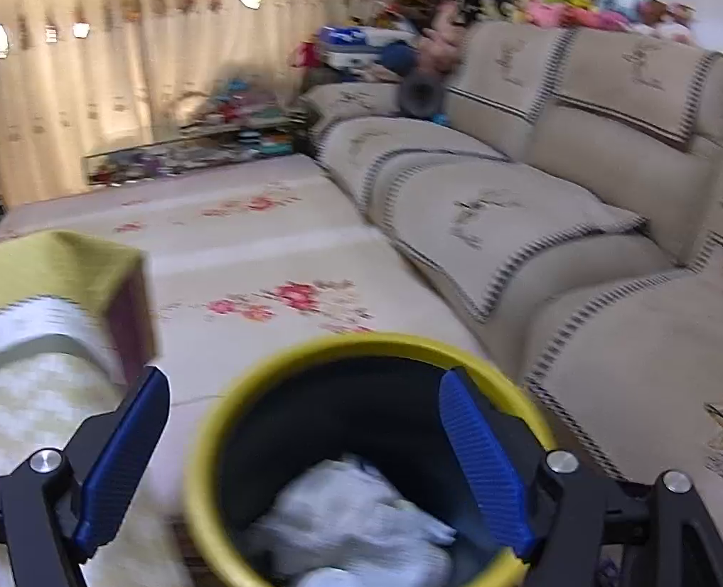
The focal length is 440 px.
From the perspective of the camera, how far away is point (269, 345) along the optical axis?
3.443 feet

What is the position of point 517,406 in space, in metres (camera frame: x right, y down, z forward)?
(0.111, 0.080, 0.288)

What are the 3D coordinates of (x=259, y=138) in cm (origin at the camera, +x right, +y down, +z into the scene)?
(-57.2, -88.6, 233.5)

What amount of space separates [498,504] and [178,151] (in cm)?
252.9

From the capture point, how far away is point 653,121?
97.5 centimetres

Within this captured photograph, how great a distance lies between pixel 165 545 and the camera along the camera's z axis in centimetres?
19.3

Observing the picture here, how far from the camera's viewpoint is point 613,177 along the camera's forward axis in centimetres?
111.6

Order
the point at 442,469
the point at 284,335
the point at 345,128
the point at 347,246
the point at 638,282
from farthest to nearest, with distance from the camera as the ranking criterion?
1. the point at 345,128
2. the point at 347,246
3. the point at 284,335
4. the point at 638,282
5. the point at 442,469

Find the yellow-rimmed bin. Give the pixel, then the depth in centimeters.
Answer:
(201,457), 24.9 centimeters

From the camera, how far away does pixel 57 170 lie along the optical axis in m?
2.19

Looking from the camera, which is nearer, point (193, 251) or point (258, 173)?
point (193, 251)

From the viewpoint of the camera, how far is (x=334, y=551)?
298 millimetres

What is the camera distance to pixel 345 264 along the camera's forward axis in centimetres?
136.9

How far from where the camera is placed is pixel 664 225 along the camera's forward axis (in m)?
0.97

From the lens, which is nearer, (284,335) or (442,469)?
(442,469)

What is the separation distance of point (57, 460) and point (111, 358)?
291mm

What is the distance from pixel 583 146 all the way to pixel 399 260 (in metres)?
0.72

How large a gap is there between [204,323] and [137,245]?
0.62m
